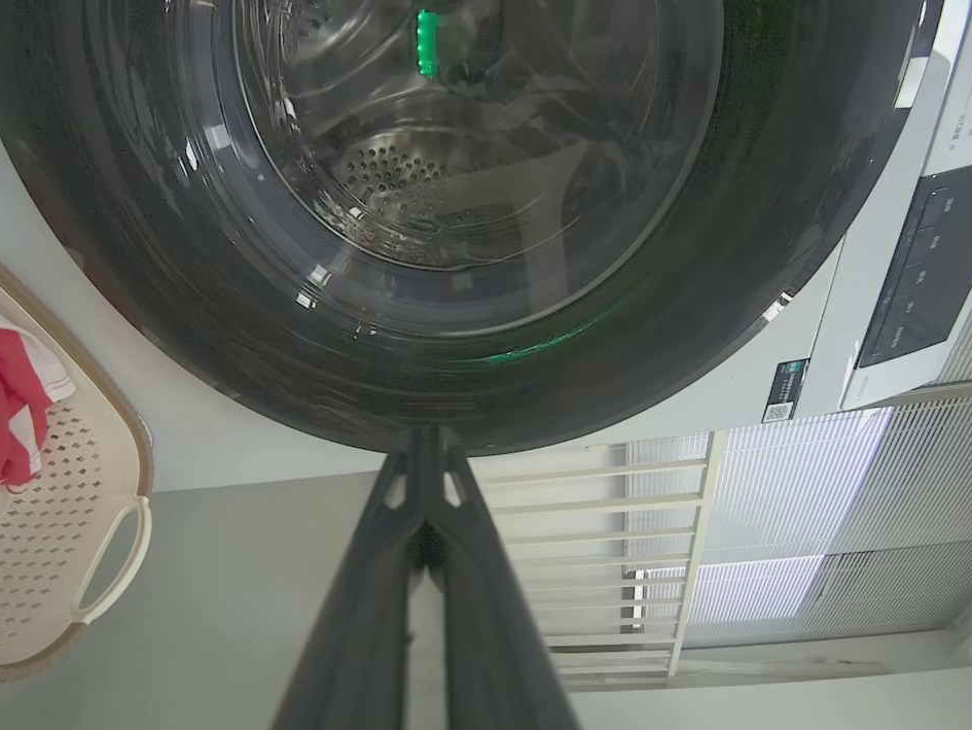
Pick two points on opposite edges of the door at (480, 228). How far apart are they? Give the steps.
True size ≈ 46.3 cm
Endpoints: (52, 228), (848, 228)
Size in pixels = 848 - 52 = 796 px
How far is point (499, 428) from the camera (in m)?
0.378
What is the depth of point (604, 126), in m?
0.305
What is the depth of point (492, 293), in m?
0.367
